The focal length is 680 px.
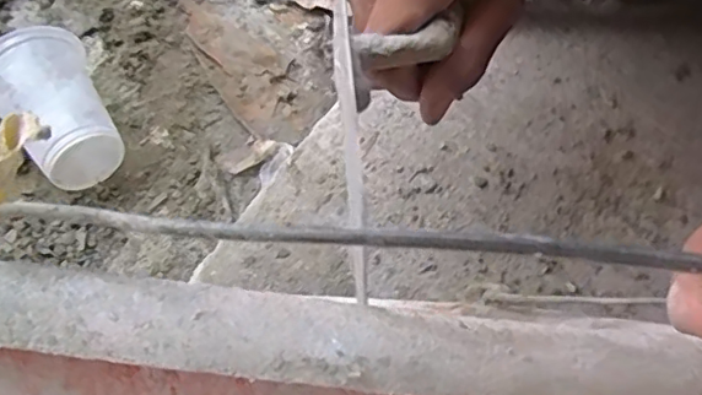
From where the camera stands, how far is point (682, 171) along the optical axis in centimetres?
42.6

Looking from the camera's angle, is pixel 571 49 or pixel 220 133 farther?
pixel 220 133

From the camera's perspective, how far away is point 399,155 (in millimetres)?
418

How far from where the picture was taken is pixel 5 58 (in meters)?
0.481

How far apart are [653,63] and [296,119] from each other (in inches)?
10.47

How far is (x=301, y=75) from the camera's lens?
0.583 m

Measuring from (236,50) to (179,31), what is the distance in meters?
0.056

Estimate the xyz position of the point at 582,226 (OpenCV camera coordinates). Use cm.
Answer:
(13.5, 1.7, 40.7)

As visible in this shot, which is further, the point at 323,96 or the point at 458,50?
the point at 323,96

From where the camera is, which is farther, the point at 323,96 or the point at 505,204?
the point at 323,96

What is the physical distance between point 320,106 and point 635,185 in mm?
257

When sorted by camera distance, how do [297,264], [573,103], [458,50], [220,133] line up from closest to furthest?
1. [458,50]
2. [297,264]
3. [573,103]
4. [220,133]

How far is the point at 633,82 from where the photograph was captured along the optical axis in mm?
449

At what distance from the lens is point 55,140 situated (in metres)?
0.458

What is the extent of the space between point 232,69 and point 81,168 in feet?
0.529

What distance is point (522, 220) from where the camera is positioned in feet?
1.336

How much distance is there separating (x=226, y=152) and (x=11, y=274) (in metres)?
0.452

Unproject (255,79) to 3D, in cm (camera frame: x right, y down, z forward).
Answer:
(-8.1, -10.0, 57.8)

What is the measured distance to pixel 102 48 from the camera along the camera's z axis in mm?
584

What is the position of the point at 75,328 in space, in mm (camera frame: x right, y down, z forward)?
(-38, 18, 92)

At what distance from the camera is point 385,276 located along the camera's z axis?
0.388 m

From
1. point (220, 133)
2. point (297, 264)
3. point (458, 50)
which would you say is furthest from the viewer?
point (220, 133)
